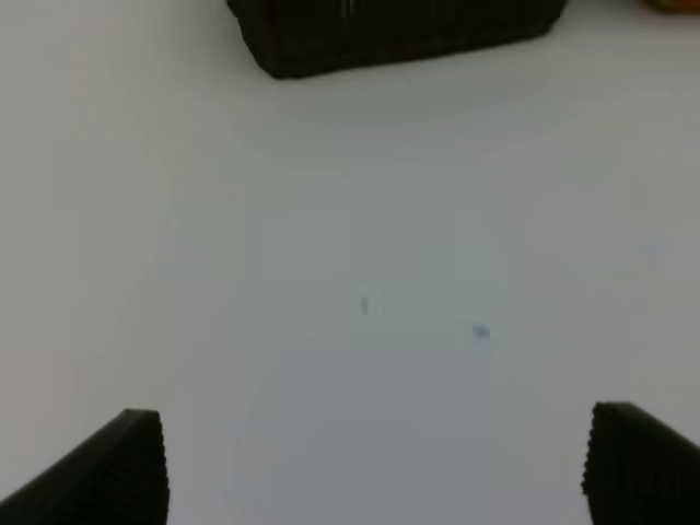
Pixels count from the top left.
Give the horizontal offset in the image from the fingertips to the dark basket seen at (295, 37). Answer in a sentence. The lateral shift required before the jaws line up with the dark basket seen at (295, 37) is 4.2 centimetres to the left.
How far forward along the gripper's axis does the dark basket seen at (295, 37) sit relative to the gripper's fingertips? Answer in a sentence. The remaining forward travel before the fingers are even with the dark basket seen at (295, 37) is 37.8 centimetres.
